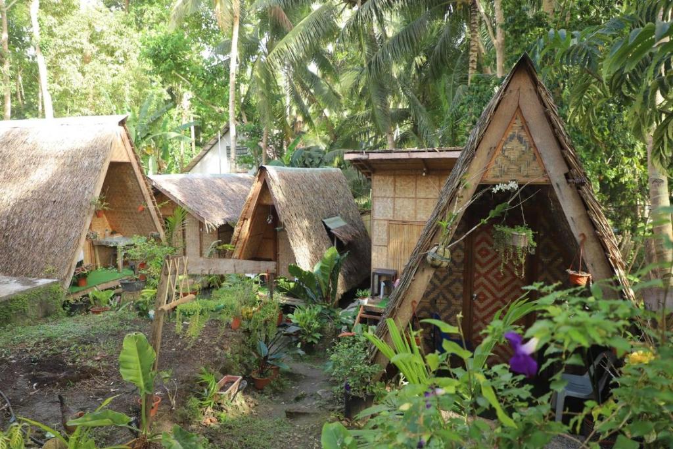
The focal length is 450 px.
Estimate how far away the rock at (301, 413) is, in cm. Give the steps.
Opposite edges: (284, 413), (314, 412)
Physical size ≈ 36.3 cm
Apparent size = √((314 − 284)² + (413 − 412)²) = 30 px
Distance from the camera = focal length × physical size ÷ apparent size = 450 × 36.3 ÷ 30 = 544.5 cm
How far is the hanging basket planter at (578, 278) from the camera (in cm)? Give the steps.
Opposite edges: (568, 277), (590, 279)
Physical size ≈ 21.8 cm
Apparent size = √((590 − 568)² + (279 − 277)²) = 22 px
Distance from the camera = focal length × physical size ÷ apparent size = 450 × 21.8 ÷ 22 = 445.9 cm
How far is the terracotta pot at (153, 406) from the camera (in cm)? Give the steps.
Opposite edges: (137, 401), (161, 401)
Physical size ≈ 23.7 cm
Apparent size = 161 − 137 = 24 px
Distance from the camera = focal length × physical size ÷ apparent size = 450 × 23.7 ÷ 24 = 444.4 cm
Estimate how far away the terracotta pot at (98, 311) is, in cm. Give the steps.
Opposite edges: (89, 309), (109, 309)
Physical size ≈ 34.3 cm
Apparent size = 109 − 89 = 20 px
Distance from the camera = focal length × physical size ÷ apparent size = 450 × 34.3 ÷ 20 = 771.7 cm
